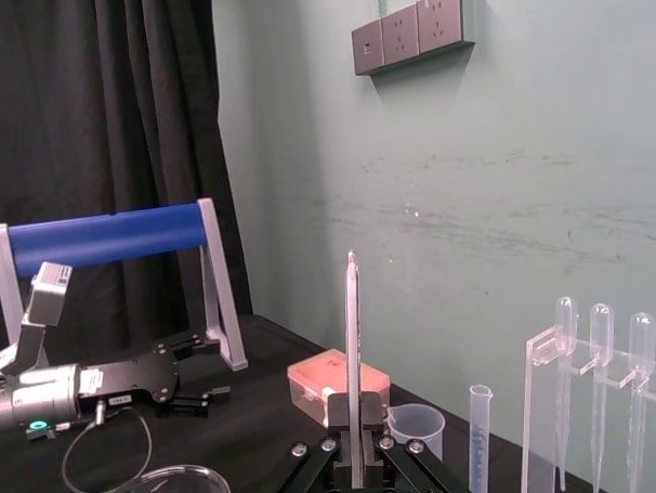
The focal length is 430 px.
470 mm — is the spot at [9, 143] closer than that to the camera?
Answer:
No.
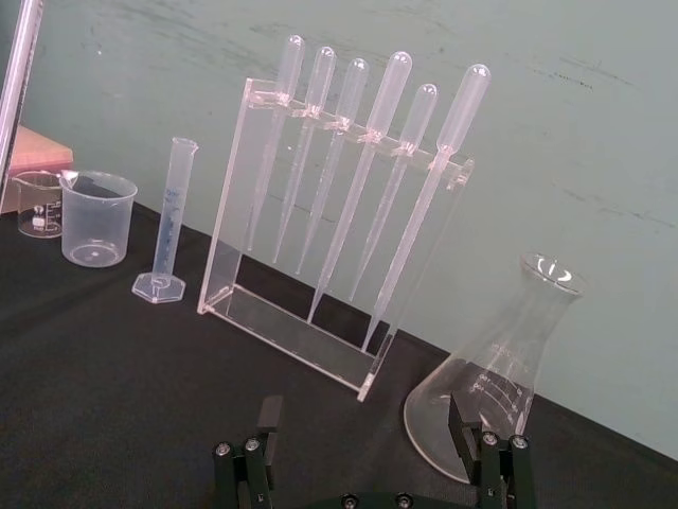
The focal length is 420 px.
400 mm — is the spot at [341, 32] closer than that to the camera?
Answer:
No.
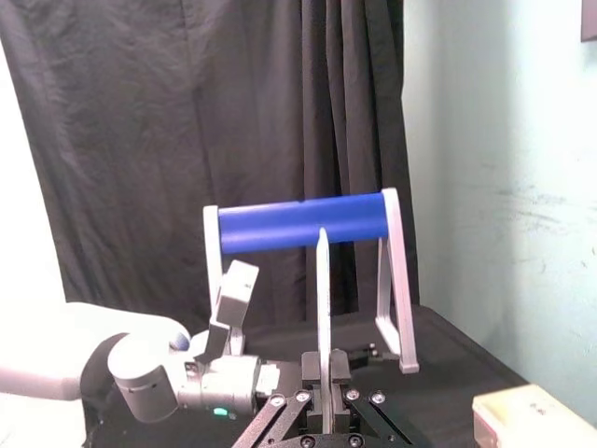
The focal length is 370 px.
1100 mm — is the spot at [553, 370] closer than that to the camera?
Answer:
Yes.
